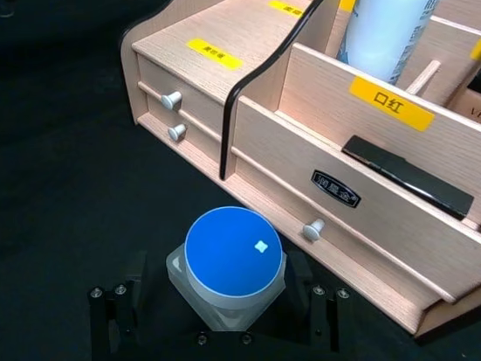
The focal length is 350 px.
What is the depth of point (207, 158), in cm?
29.4
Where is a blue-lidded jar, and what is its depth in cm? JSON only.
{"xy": [233, 260], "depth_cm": 18.4}
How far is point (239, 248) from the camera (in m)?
0.188
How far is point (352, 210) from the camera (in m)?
0.201
